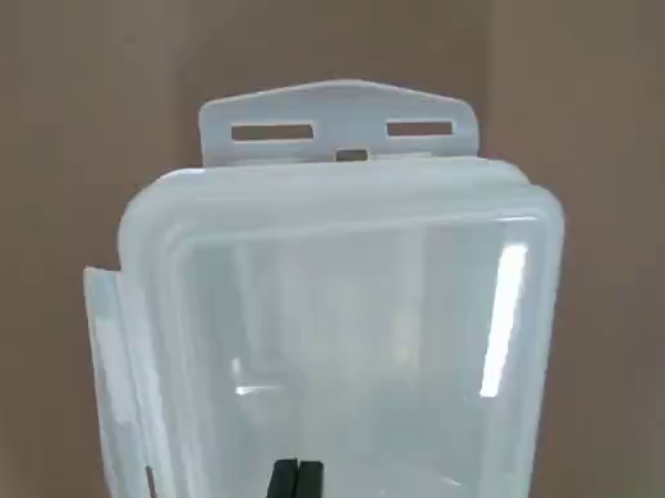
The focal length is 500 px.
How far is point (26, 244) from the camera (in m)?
0.283
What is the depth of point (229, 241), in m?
0.183
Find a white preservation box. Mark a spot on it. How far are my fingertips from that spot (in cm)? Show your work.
Where the fingertips would meet: pixel (303, 481), depth ~ 15.6 cm
White preservation box: pixel (307, 307), depth ~ 23.1 cm
Ahead = object depth - fingertip depth = 23.1 - 15.6 = 7.5 cm
Right of the fingertips ~ -0.2 cm
Down from the fingertips ~ -5.5 cm
Total distance = sqrt(ahead**2 + right**2 + down**2) = sqrt(7.5**2 + (-0.2)**2 + (-5.5)**2) = 9.3 cm
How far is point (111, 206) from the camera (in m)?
0.280
